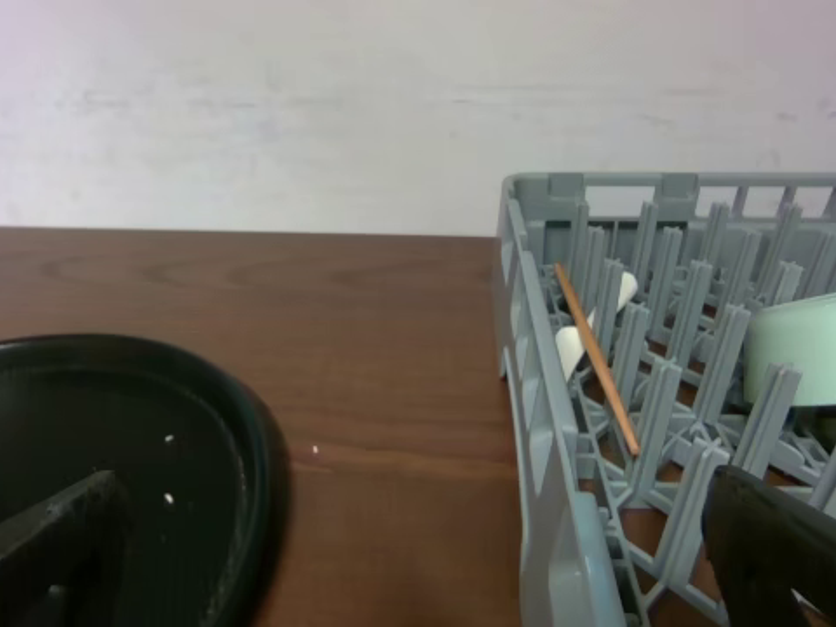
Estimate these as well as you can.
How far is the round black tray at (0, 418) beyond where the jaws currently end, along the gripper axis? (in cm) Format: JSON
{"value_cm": 23.1}

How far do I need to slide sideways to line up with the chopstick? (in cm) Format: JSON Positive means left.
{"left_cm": -10.9}

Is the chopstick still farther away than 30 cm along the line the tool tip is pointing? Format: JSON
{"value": false}

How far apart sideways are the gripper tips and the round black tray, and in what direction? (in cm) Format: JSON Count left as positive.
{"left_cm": 27.4}

